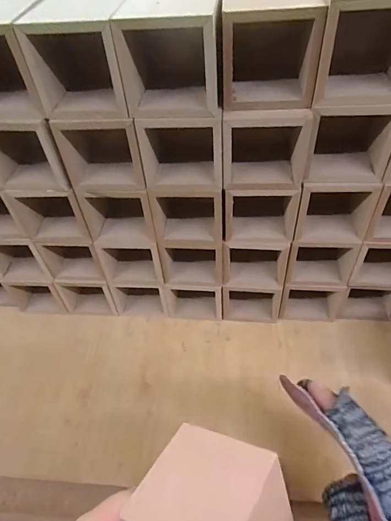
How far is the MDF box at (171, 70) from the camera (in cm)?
25.6
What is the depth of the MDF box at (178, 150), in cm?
29.9
